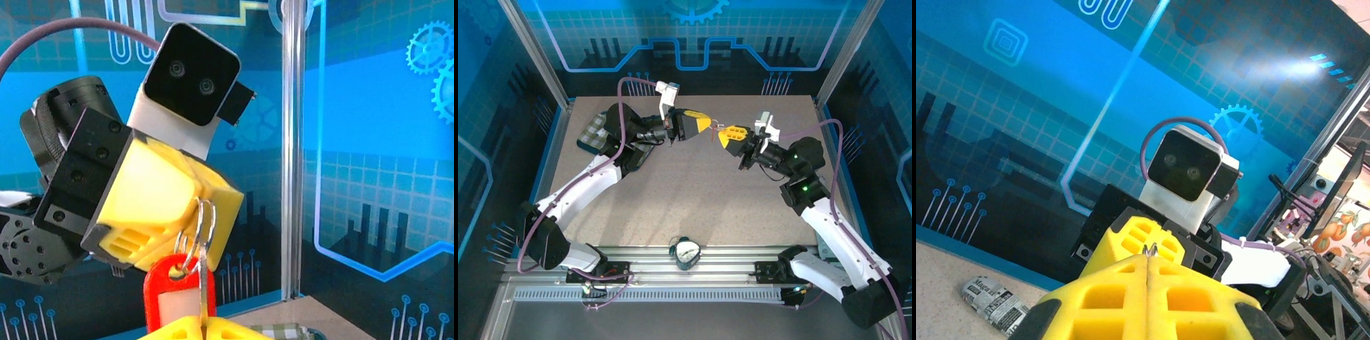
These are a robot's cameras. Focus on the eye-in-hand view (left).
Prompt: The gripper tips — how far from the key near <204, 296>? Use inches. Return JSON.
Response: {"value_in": 0.5}

